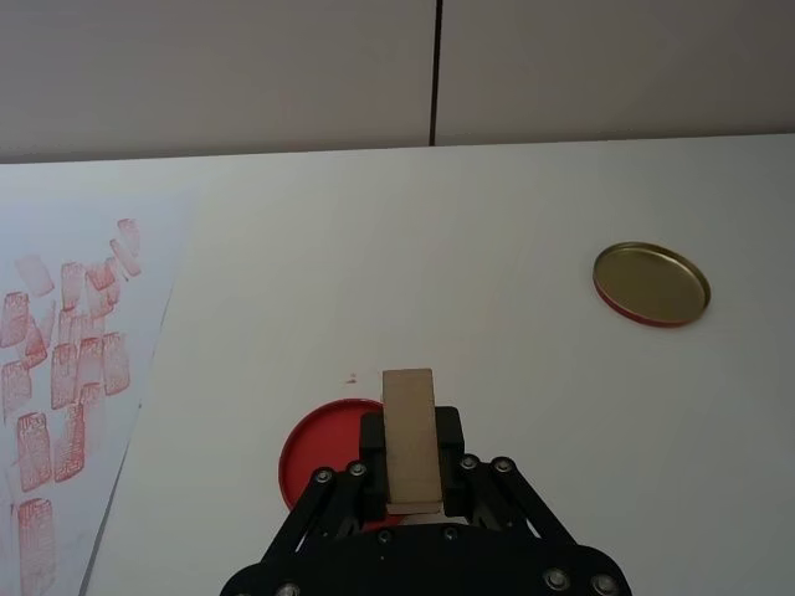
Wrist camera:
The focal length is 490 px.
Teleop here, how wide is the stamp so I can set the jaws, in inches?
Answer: 0.7 inches.
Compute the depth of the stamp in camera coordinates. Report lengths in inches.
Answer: 6.4 inches.
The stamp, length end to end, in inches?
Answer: 1.9 inches.
